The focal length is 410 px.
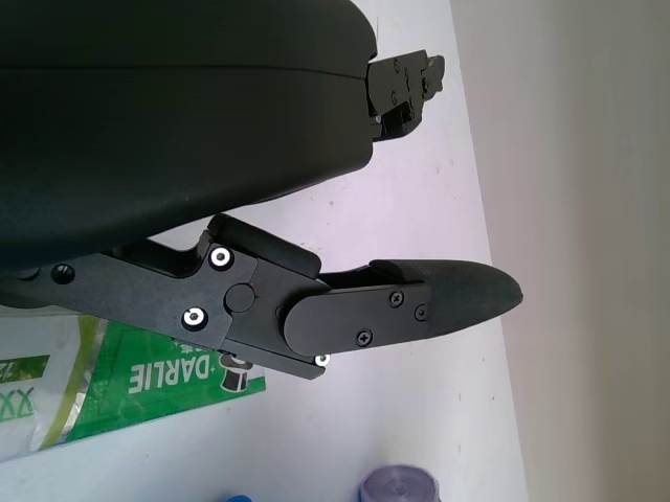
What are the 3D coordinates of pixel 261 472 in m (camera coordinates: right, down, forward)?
(-0.028, 0.087, 0.158)

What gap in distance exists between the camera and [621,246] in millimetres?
359

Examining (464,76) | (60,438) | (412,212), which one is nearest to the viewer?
(60,438)

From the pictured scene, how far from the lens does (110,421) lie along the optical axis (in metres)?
0.092

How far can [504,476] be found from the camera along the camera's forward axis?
14.57 inches

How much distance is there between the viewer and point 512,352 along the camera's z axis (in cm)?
43.5

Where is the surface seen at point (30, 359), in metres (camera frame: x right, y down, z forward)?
(-0.061, 0.023, 0.082)

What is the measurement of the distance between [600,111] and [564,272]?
5.73 inches

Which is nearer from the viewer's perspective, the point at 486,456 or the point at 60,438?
the point at 60,438

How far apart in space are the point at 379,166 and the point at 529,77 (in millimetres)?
201

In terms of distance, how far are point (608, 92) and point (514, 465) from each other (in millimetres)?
347

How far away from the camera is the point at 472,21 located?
34.9 centimetres

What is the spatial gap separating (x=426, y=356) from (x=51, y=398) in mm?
224

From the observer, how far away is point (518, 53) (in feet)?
1.129

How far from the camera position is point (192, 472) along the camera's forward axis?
13.6 cm

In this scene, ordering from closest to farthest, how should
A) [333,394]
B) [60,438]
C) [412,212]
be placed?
[60,438] → [333,394] → [412,212]

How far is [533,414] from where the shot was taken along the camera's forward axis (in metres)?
0.446

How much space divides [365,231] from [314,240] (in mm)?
43

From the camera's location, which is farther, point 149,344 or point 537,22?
point 537,22

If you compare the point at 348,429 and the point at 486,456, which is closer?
the point at 348,429

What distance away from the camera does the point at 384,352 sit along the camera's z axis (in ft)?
0.757

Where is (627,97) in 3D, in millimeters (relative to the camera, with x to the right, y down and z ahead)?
(233, -119, 323)

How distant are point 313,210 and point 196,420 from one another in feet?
0.330
